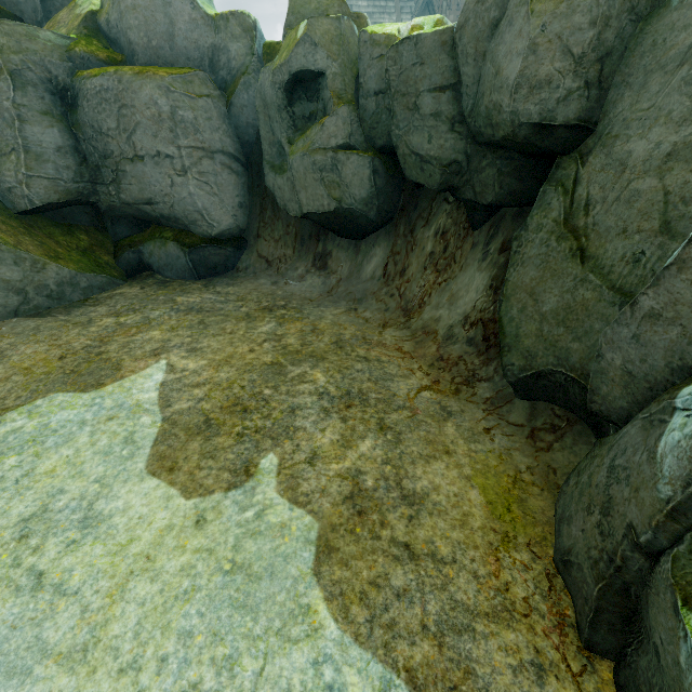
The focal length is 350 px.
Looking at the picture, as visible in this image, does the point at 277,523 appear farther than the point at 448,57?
No

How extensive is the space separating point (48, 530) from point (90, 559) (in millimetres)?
836

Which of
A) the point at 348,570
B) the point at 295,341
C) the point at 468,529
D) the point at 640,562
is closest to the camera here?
the point at 640,562

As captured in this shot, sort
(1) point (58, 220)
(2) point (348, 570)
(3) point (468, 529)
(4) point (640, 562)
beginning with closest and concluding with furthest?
(4) point (640, 562) < (2) point (348, 570) < (3) point (468, 529) < (1) point (58, 220)

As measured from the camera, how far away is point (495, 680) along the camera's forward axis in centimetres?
312

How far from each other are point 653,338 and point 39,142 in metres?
14.3

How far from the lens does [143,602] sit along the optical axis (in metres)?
3.68

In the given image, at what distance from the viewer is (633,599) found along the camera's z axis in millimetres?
2717

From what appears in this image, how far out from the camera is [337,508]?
461 cm

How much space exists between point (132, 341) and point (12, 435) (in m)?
3.12

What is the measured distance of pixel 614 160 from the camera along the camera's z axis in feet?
15.4

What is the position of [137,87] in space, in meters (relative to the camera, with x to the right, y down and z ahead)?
(-5.75, -7.15, 9.55)

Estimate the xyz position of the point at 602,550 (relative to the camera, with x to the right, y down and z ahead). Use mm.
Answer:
(2134, 1703, 2875)

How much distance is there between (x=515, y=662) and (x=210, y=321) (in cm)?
878

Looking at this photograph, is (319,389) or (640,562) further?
(319,389)

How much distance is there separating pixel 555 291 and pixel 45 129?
13602mm

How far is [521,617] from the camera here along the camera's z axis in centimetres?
353

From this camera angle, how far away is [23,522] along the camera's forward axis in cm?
445

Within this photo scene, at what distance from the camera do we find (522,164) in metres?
6.28

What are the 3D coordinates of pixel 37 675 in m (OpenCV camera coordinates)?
(-2.84, 3.03, 3.19)

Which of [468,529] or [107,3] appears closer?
[468,529]

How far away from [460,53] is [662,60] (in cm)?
303

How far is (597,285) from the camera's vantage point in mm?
4621
